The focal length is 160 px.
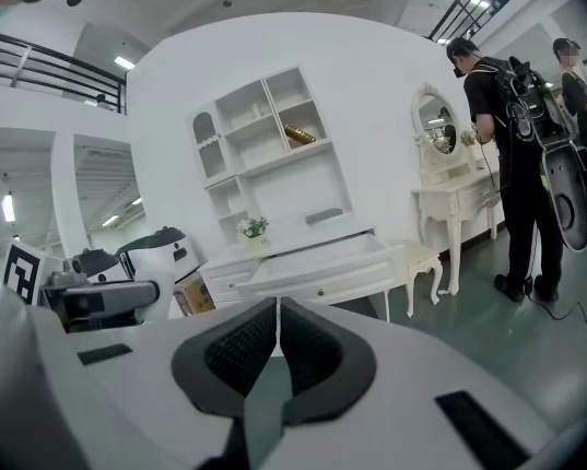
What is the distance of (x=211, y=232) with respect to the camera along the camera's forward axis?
1.46 metres

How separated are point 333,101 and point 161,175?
182.8 cm

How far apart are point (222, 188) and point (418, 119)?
1.75m

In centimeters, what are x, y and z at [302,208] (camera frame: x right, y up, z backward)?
(7.2, 21.7, -133.0)

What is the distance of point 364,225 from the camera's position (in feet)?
2.54

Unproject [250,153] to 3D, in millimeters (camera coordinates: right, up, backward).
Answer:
(-353, 680, -1253)

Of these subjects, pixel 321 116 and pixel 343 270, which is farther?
pixel 321 116

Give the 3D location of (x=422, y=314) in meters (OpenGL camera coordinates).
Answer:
(0.887, -0.556, -0.944)

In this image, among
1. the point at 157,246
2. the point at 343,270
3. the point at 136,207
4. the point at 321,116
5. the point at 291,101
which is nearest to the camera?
the point at 343,270

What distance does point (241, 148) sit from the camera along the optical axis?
1241mm

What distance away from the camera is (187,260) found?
125.0 cm

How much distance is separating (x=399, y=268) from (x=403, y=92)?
1.55 metres

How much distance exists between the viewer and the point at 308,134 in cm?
98.7

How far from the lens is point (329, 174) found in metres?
1.25

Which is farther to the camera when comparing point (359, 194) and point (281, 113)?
point (359, 194)

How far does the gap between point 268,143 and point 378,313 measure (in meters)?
1.54

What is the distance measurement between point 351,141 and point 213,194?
3.826 feet

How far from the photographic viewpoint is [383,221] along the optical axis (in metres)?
1.30

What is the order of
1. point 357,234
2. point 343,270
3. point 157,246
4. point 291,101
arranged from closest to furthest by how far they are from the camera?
point 343,270
point 357,234
point 157,246
point 291,101

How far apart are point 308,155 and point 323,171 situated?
16.5cm

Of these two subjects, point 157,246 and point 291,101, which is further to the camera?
point 291,101

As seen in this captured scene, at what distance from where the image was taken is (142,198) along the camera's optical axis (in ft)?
4.83

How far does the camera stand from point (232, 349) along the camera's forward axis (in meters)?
0.06
